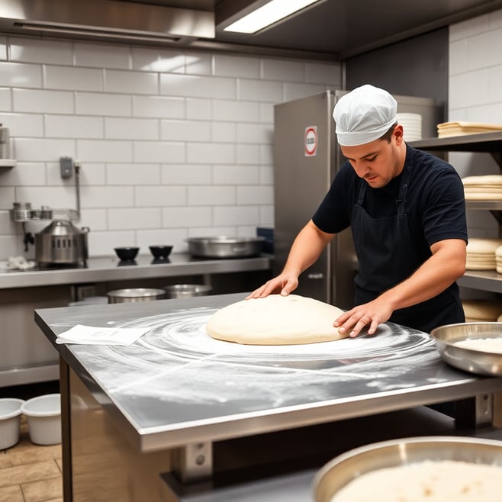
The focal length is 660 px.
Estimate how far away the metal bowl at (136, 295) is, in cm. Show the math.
Edge pixels: (107, 297), (165, 293)
Physical size ≈ 33.2 cm
Size in pixels = sqrt((165 - 107)^2 + (297 - 293)^2) = 58 px
Depth = focal length * physical size / size in pixels = 660 * 33.2 / 58 = 377.8 cm
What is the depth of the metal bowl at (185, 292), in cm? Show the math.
Edge pixels: (165, 292), (211, 287)
Physical size ≈ 28.3 cm
Size in pixels = sqrt((211 - 165)^2 + (292 - 287)^2) = 46 px
Depth = focal length * physical size / size in pixels = 660 * 28.3 / 46 = 406.0 cm
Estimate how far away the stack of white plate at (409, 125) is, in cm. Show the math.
Edge pixels: (409, 112), (409, 142)
Physical size ≈ 16.7 cm
Size in pixels = 142 - 112 = 30 px
Depth = focal length * physical size / size in pixels = 660 * 16.7 / 30 = 367.4 cm
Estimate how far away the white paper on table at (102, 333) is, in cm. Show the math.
Edge pixels: (60, 333), (141, 336)
Physical size ≈ 22.1 cm
Size in pixels = sqrt((141 - 60)^2 + (336 - 333)^2) = 81 px
Depth = focal length * physical size / size in pixels = 660 * 22.1 / 81 = 180.1 cm
